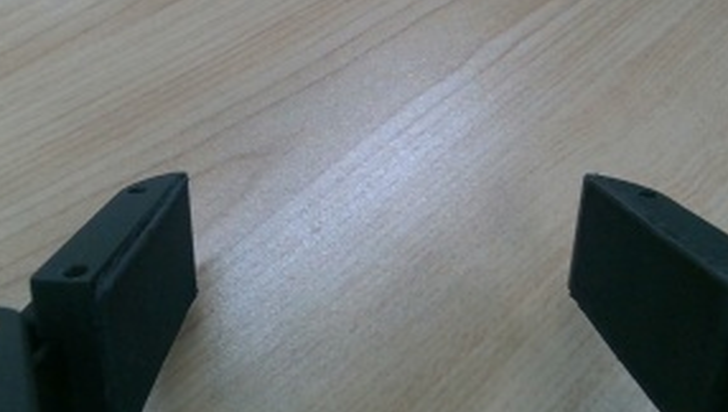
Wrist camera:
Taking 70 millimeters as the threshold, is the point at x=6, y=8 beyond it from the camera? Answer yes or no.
Yes.

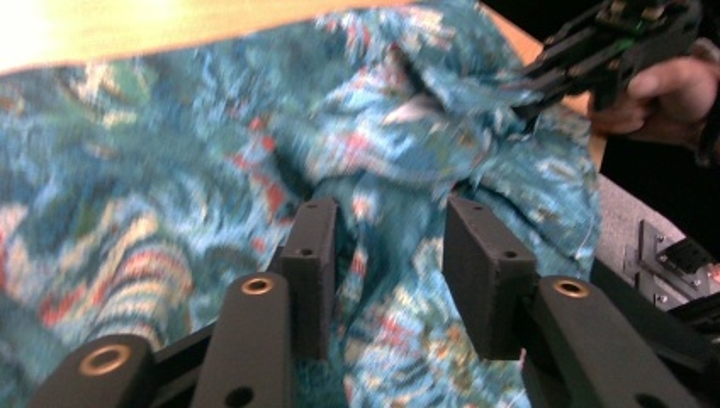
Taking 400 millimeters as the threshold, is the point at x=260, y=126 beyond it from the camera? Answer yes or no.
No.

